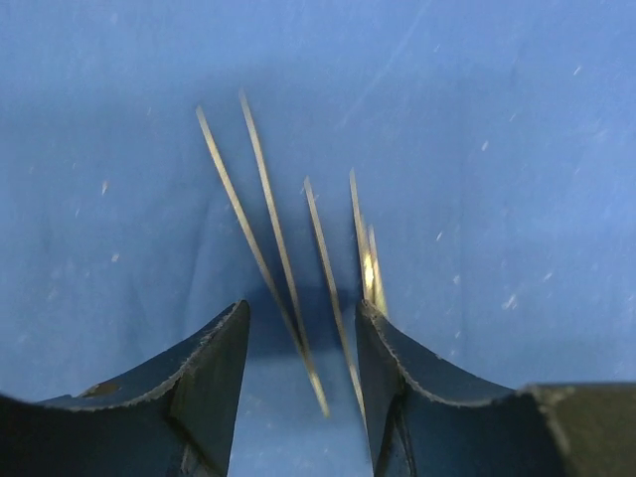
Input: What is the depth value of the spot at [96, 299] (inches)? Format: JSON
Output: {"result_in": 6}
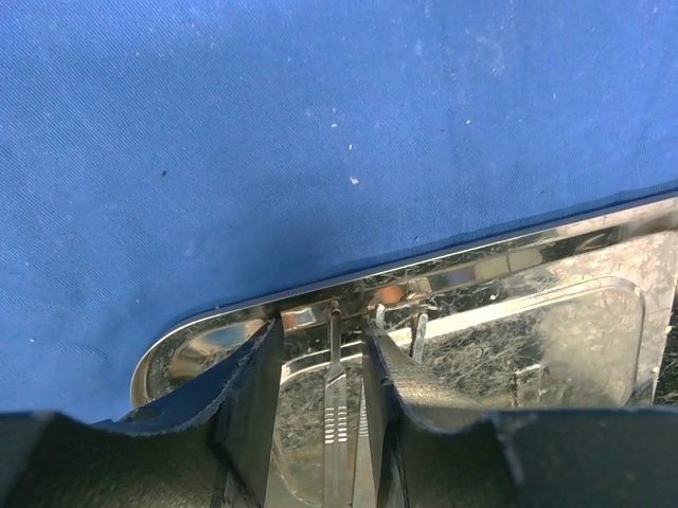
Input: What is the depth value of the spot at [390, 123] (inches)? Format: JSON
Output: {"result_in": 5}
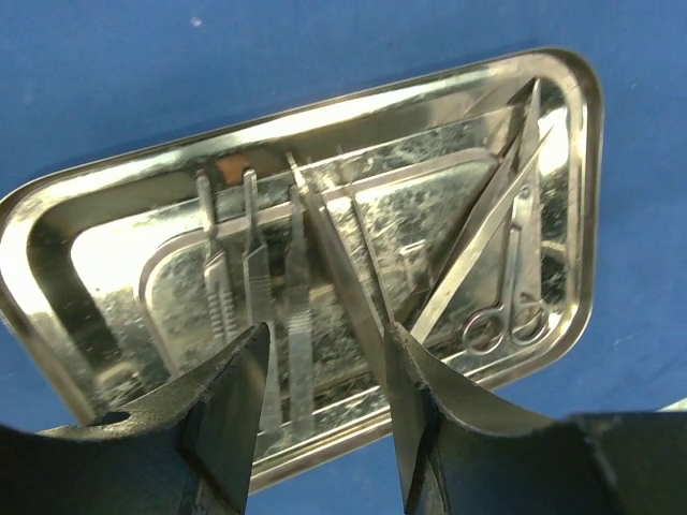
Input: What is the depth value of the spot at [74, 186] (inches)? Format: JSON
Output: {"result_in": 5}
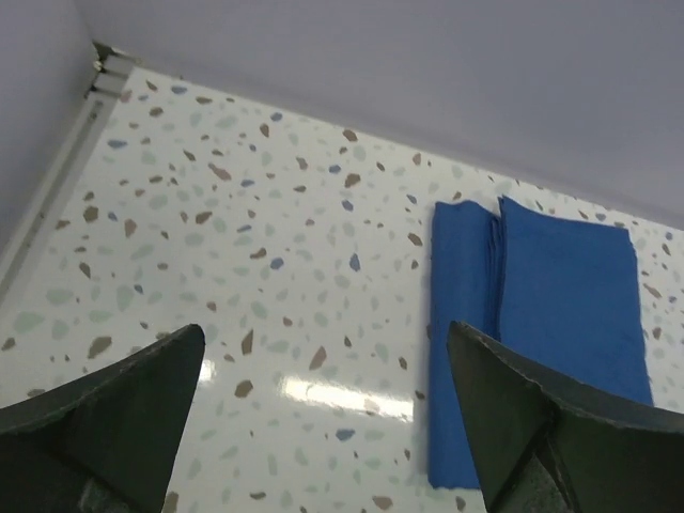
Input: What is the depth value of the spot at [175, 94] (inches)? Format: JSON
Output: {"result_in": 20}
